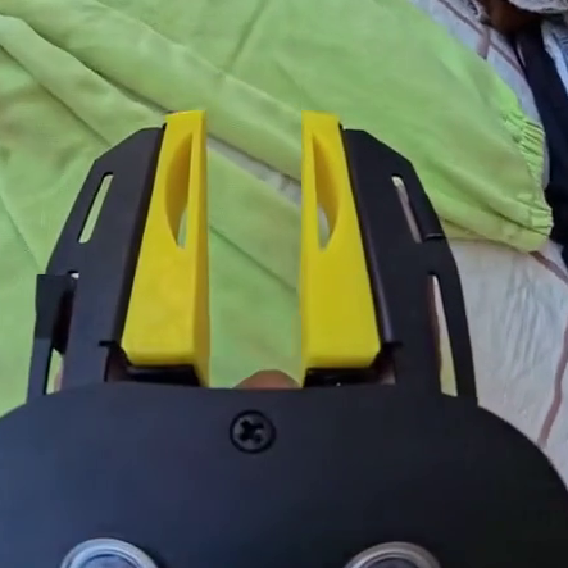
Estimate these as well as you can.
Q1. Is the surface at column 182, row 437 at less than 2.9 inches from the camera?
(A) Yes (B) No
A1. A

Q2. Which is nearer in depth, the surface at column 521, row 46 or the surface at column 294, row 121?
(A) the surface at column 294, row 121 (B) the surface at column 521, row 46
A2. A

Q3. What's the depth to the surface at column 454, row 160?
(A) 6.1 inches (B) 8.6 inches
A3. B

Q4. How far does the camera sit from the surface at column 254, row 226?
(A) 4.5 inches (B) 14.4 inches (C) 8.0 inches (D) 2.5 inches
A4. C

